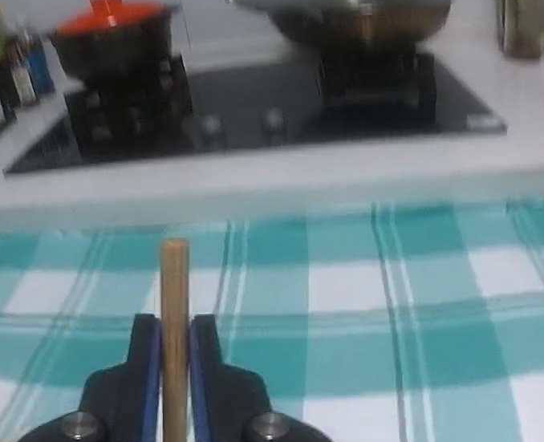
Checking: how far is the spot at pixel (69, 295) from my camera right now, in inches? 20.5 in
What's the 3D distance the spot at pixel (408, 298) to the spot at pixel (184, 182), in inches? 12.0 in
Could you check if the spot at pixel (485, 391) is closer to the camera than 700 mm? yep
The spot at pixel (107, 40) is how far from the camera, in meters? 0.711 m
